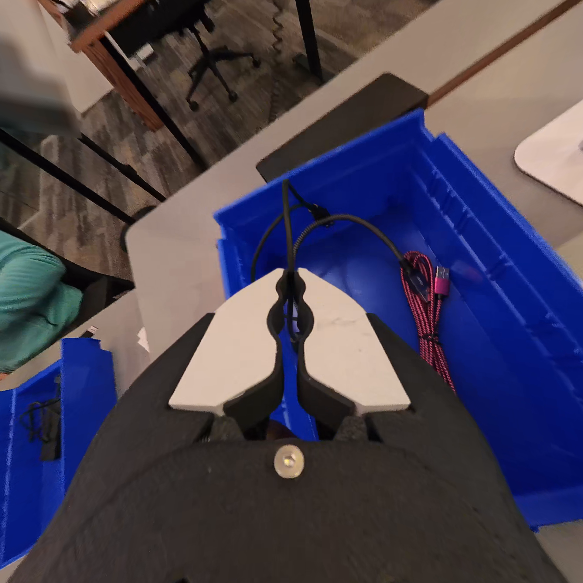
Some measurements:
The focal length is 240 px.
Is the blue bin @ (473, 220) nearer to the point the photo was taken from than the pink USB plug @ (441, 281)? Format: JSON
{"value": true}

How far does the camera sit from the spot at pixel (133, 340) in centimeters? Format: JSON
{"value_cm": 51.1}

Identify whichever of the spot at pixel (6, 174) and the spot at pixel (29, 455) lies farther from the camera. Format: JSON
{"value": "spot at pixel (6, 174)"}

Tell me if the spot at pixel (325, 10) is beyond 90 cm from the camera. Format: JSON
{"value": true}

